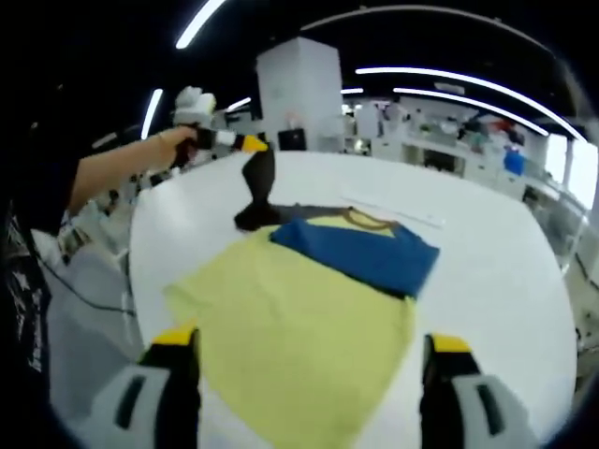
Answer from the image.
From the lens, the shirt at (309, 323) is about 9.1 inches away.
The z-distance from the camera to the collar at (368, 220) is 16.6 inches.
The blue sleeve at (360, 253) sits 13.0 inches from the camera.
